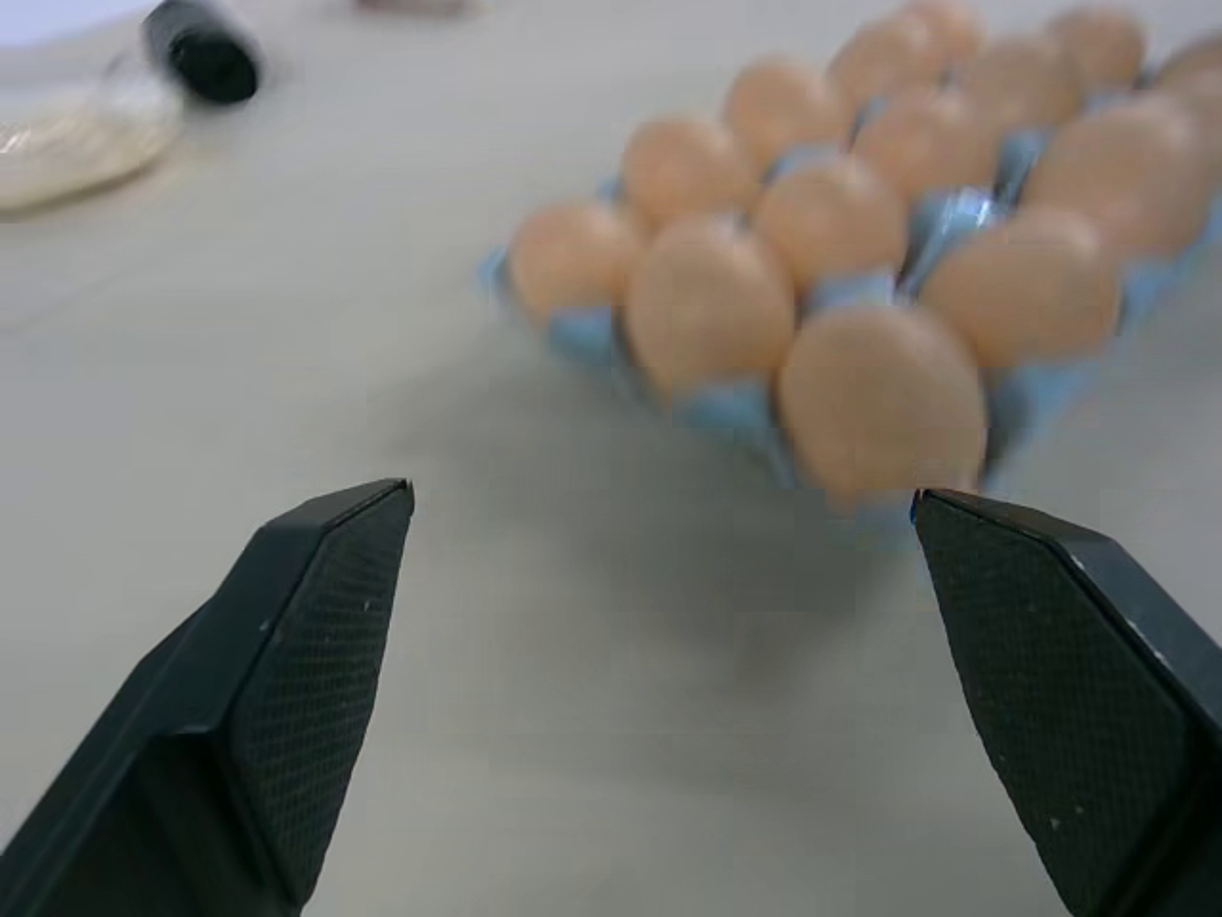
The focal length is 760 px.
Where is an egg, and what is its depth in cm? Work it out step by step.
Location: (711, 314)
Edge pixels: (623, 321), (789, 284)
Apparent size = sqrt((789 - 623)^2 + (321 - 284)^2) = 170 px
True size: about 3.8 cm
Distance = focal length * true size / apparent size = 760 * 3.8 / 170 = 17.0 cm
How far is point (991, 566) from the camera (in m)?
0.083
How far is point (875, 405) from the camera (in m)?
0.140
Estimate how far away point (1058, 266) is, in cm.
14.7
